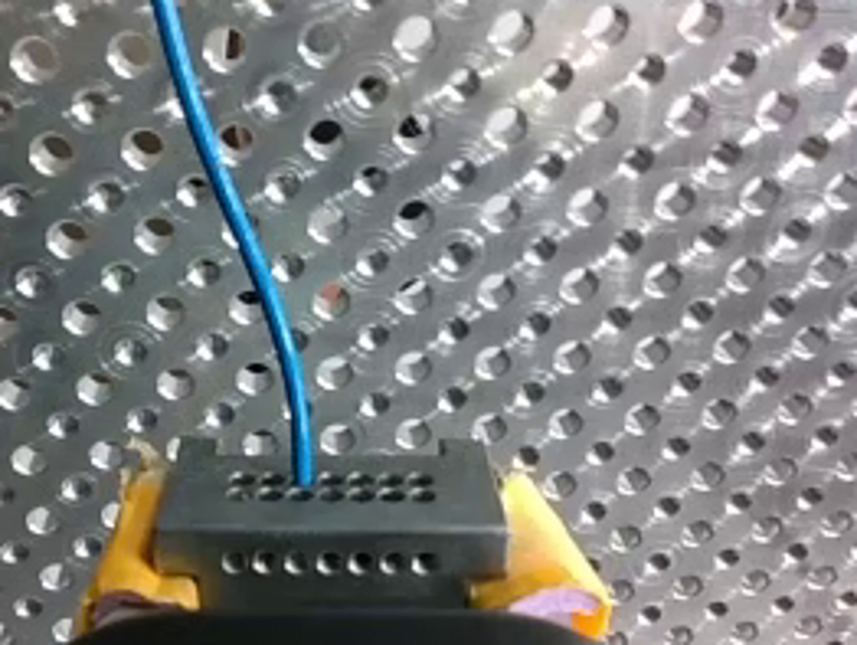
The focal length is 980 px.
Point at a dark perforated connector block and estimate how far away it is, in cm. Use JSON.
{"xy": [374, 538], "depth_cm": 11.3}
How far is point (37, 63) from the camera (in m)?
0.208
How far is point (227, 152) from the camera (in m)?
0.219
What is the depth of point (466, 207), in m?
0.228
